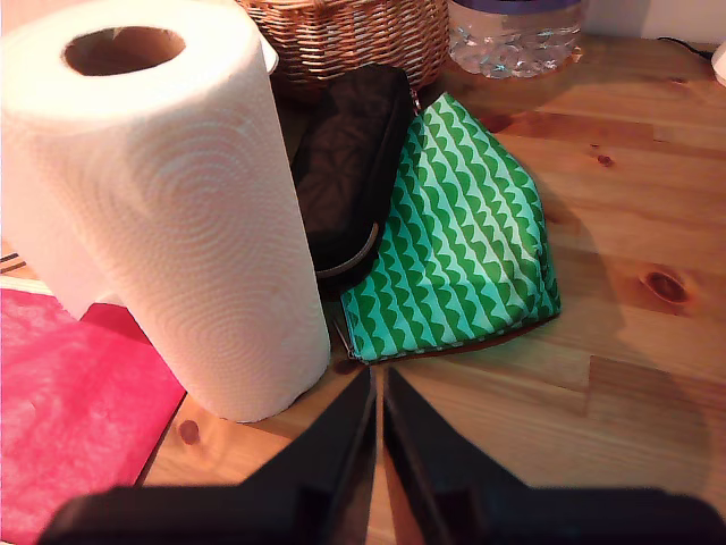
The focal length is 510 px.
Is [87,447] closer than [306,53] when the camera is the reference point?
Yes

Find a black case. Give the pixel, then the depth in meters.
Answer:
(353, 159), 0.385 meters

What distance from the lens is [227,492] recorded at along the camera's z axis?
5.7cm

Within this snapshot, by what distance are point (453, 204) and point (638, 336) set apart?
0.520 feet

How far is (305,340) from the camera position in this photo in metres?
0.298

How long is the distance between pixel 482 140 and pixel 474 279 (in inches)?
4.86

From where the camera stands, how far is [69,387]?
1.119 ft

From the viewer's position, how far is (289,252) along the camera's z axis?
0.823ft

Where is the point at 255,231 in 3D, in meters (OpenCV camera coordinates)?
(-0.049, -0.019, 0.221)

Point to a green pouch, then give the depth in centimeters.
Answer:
[465, 239], 37.8 centimeters

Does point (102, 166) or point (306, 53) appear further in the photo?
point (306, 53)

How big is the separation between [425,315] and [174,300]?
16.6 centimetres

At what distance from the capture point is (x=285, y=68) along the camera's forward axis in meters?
0.507

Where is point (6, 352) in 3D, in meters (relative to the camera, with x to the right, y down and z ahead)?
(-0.258, 0.055, 0.364)

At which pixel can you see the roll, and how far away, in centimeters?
(183, 217), 19.3 centimeters

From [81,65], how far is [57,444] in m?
0.232

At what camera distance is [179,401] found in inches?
13.01

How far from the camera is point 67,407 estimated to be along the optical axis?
1.087 ft

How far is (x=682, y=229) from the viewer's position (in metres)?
0.400

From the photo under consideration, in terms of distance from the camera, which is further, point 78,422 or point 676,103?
point 676,103
